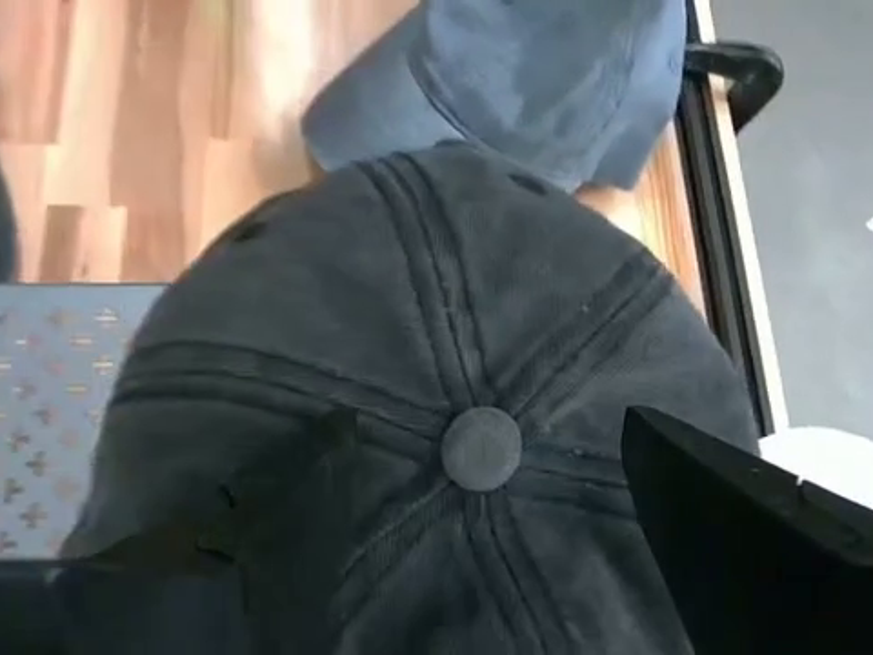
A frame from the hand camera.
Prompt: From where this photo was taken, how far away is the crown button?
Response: 4.1 inches

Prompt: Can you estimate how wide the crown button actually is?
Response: 0.6 inches

